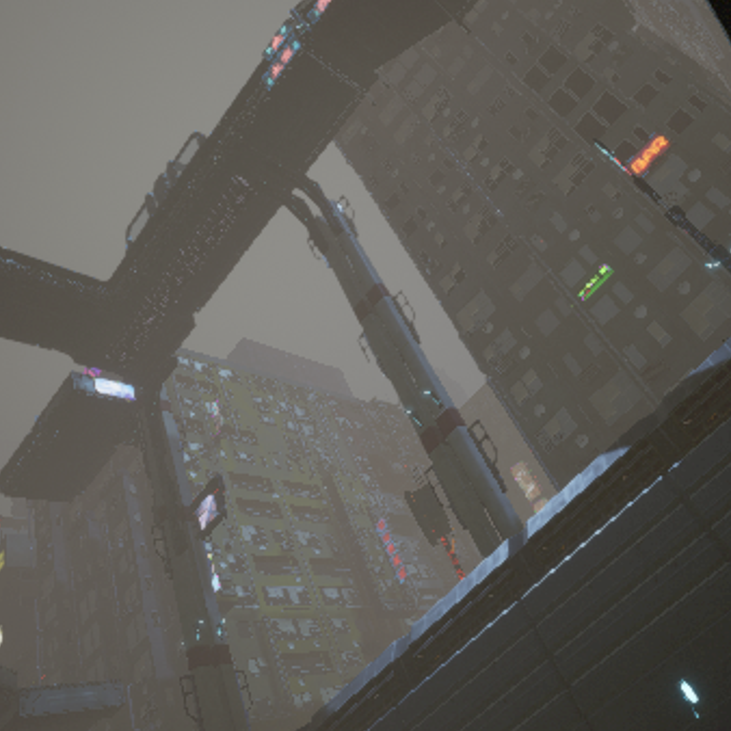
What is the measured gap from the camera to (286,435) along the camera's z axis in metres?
76.6

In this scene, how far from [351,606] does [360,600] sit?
220cm

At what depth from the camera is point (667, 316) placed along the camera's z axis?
29.9 metres

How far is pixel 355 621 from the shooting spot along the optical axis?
62.7 meters

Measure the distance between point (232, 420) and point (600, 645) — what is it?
56.7 m

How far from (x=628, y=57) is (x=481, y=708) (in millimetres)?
33686

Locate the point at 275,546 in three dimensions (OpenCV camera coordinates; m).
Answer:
(-7.44, 15.88, 63.40)

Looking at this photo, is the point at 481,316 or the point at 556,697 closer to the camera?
the point at 556,697

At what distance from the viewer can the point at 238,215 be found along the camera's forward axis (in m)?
41.9

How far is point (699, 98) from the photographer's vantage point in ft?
107

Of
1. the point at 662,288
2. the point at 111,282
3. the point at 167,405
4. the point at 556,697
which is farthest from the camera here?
the point at 167,405

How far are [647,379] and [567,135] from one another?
16.8m

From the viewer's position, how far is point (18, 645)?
73.2m

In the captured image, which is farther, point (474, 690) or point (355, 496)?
point (355, 496)

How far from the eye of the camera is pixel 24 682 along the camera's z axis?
7074 cm

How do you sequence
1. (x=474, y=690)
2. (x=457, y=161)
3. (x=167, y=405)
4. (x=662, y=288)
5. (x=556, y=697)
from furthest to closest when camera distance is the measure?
(x=167, y=405), (x=457, y=161), (x=662, y=288), (x=474, y=690), (x=556, y=697)

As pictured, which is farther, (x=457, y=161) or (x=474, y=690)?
(x=457, y=161)

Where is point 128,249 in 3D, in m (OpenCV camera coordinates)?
(-13.83, -7.00, 44.46)

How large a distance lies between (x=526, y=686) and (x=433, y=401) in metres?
14.0

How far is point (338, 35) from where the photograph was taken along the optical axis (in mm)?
36974

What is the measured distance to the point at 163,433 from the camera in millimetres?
48046

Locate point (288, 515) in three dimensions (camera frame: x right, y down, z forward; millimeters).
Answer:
(-6680, 13979, 66827)

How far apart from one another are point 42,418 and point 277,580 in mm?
22856
